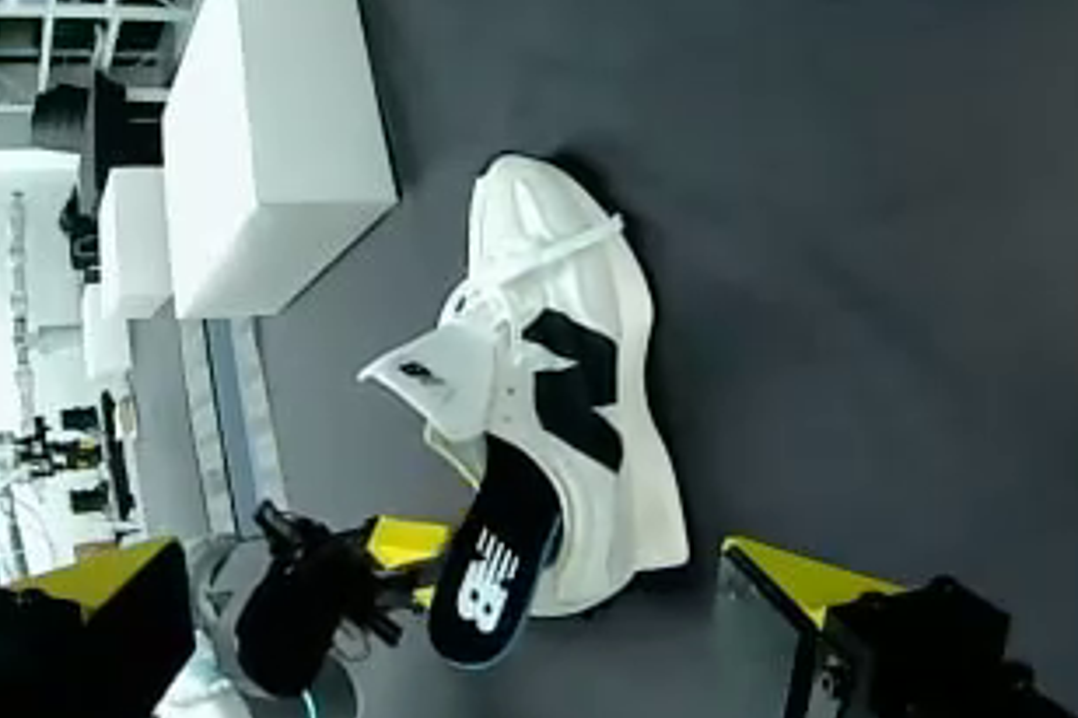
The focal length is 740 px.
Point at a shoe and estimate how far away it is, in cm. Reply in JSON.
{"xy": [523, 387], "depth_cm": 40.1}
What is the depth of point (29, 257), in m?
4.206
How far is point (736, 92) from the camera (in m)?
0.367
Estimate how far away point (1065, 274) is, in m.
0.225
